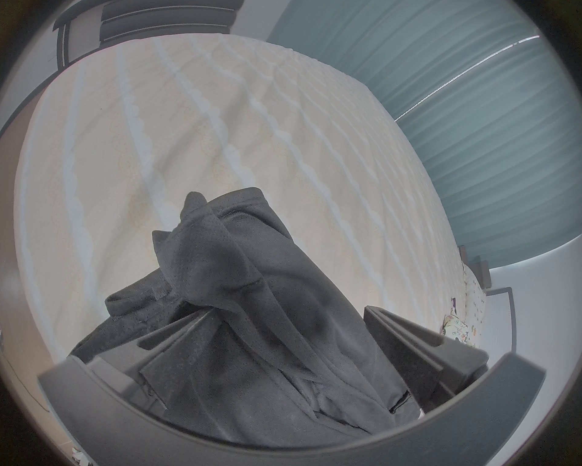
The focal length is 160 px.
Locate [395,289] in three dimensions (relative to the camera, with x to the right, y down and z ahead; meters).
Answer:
(0.172, 0.093, 0.225)

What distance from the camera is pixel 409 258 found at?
0.911 feet

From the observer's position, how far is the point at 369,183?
264 mm

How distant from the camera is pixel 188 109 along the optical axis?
0.418 feet

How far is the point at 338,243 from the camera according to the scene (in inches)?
7.27

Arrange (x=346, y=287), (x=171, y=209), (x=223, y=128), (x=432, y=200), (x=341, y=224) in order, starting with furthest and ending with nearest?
(x=432, y=200)
(x=341, y=224)
(x=346, y=287)
(x=223, y=128)
(x=171, y=209)

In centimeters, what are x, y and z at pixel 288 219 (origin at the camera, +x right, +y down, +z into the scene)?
(-0.2, -1.4, 15.8)

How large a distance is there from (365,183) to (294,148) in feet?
0.47

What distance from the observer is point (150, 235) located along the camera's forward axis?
93mm

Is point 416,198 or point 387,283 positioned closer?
point 387,283

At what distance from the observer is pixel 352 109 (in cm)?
37.5

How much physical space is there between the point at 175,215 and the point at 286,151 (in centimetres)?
14.2

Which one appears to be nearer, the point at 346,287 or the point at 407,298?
the point at 346,287

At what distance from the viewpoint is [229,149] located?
14.3 cm

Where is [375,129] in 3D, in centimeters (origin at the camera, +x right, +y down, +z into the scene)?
(27.5, -33.7, 41.9)

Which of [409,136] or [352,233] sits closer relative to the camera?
[352,233]

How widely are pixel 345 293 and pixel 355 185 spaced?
16.5 centimetres

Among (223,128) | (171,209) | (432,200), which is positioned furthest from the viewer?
(432,200)

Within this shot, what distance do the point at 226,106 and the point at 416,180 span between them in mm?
678

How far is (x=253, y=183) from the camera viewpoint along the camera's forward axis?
0.15 meters

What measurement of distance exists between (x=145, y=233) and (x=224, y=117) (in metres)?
0.14

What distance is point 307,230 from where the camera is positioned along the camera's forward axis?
6.56 inches

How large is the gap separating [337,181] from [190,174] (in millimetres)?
184
